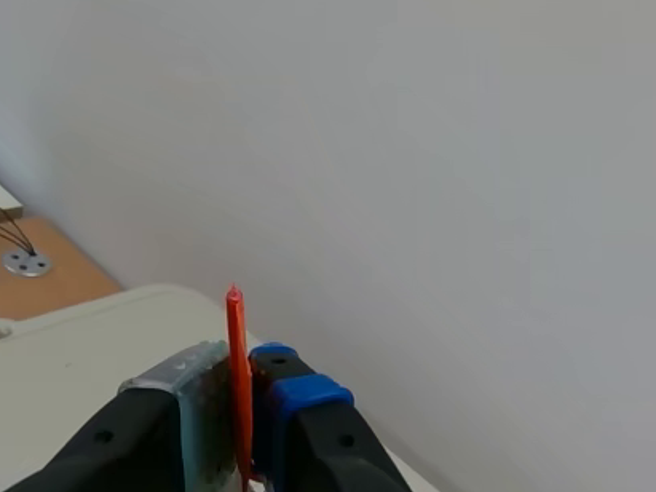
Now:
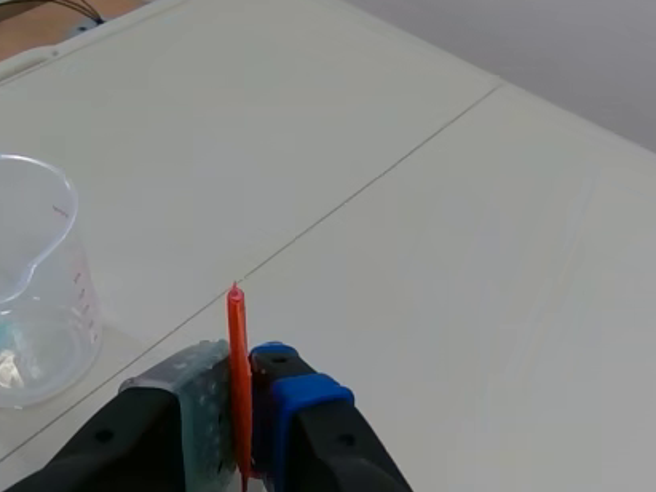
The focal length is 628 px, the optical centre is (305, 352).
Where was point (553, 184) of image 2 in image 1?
out of view
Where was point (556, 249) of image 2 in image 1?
out of view
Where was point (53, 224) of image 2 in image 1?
out of view
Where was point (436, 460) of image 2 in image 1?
out of view
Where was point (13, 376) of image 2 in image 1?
out of view
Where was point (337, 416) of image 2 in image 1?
on the gripper
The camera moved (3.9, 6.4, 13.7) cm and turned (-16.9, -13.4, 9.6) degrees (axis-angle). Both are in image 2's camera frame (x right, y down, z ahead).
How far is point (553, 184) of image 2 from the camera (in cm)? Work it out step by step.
Same point in image 1: out of view, so can't triangulate
Estimated depth: about 40.4 cm
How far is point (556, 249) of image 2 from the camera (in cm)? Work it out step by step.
Same point in image 1: out of view, so can't triangulate
Estimated depth: about 37.1 cm
